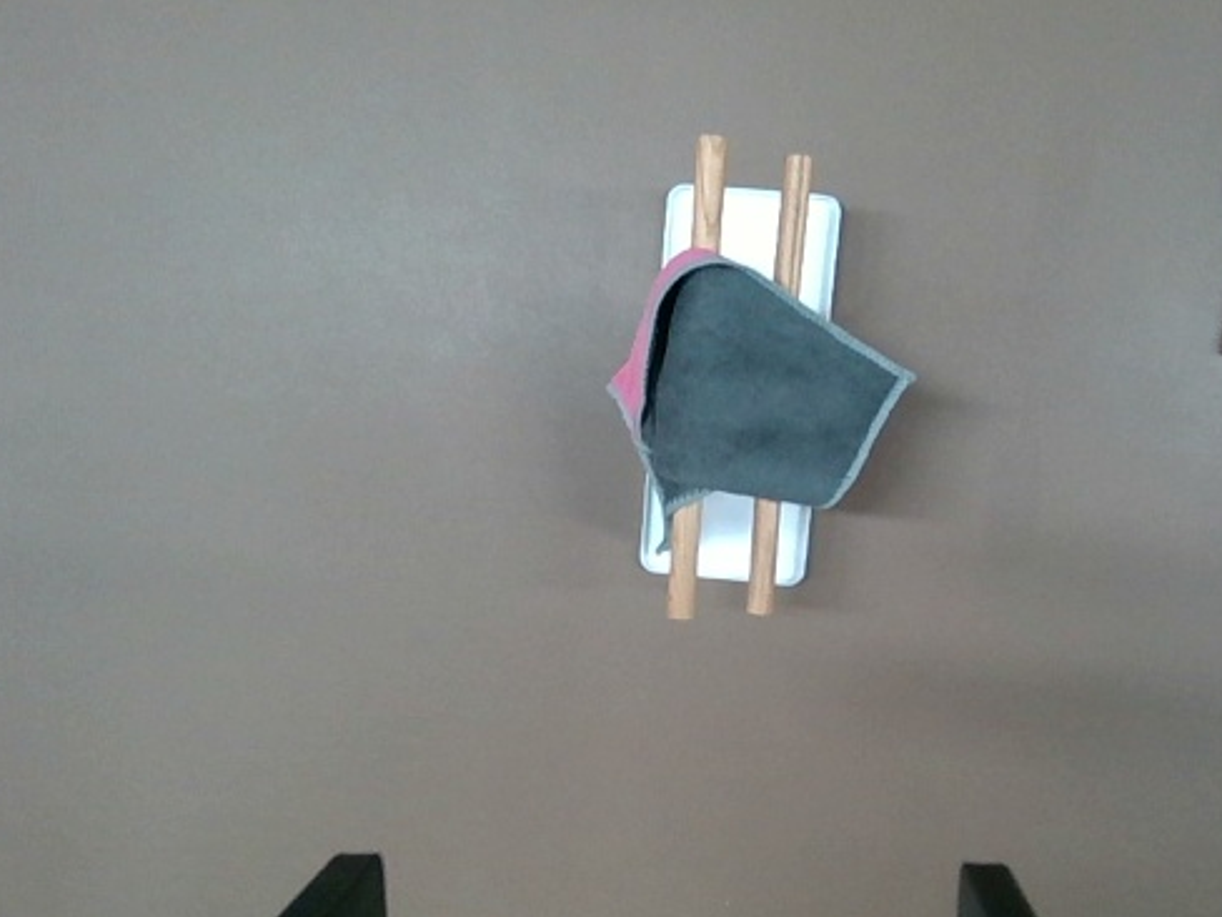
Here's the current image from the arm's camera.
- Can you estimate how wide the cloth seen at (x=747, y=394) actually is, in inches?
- 5.0 inches
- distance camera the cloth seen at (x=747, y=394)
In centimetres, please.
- 48.0 centimetres
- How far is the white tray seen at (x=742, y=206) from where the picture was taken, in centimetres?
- 58.4 centimetres
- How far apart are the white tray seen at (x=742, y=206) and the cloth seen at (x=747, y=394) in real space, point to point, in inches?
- 6.6 inches
